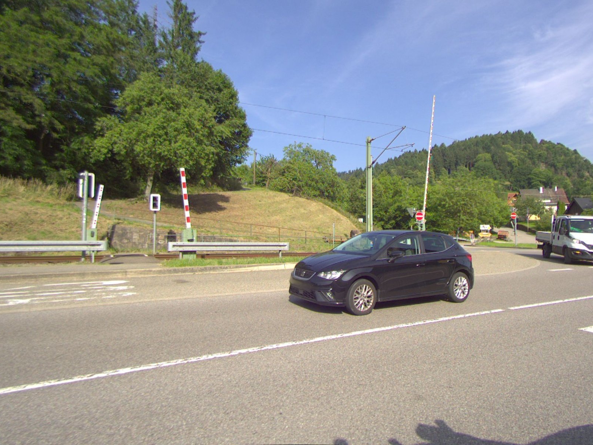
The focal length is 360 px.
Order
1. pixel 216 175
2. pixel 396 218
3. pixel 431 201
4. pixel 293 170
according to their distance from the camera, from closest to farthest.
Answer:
pixel 216 175 < pixel 293 170 < pixel 431 201 < pixel 396 218

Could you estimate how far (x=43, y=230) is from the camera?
18.4 metres

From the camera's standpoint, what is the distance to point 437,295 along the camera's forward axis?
314 inches

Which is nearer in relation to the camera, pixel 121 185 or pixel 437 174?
pixel 121 185

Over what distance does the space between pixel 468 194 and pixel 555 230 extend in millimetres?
49507

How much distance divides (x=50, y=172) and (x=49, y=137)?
5583 mm

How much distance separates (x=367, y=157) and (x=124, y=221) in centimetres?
1564

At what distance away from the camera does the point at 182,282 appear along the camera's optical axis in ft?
29.7

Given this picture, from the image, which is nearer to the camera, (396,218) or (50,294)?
(50,294)

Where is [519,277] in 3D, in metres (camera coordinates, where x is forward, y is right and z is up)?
(11.09, 6.83, -1.63)

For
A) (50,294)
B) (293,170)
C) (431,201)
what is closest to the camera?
(50,294)

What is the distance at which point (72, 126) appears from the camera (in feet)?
97.7

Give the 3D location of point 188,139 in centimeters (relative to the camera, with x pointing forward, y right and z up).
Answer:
(2387, -700, 519)

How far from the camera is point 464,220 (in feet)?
215

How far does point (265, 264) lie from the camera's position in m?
12.3

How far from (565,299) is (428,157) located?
893 inches

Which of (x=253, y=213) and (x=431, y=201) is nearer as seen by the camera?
(x=253, y=213)

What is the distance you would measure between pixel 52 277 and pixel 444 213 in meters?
66.8

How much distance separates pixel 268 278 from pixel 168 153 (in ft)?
57.1

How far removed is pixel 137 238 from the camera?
67.1 ft

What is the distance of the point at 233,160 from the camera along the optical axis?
4479cm

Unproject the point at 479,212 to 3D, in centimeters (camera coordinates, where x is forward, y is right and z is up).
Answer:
(6614, 3334, 171)

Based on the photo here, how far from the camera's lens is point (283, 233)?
24.9m
